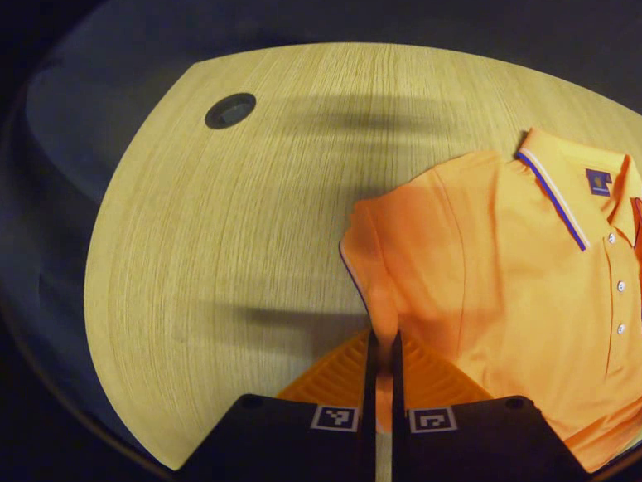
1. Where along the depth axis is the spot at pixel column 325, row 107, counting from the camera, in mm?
I'd say 217 millimetres.
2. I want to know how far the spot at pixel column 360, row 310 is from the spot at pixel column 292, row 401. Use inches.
The distance is about 4 inches.
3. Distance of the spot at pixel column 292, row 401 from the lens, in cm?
Looks like 8 centimetres.
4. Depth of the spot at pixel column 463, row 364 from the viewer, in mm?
Approximately 133 millimetres.
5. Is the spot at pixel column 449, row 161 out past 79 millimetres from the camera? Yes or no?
yes
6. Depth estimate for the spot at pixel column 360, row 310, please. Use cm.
Roughly 16 centimetres from the viewpoint.
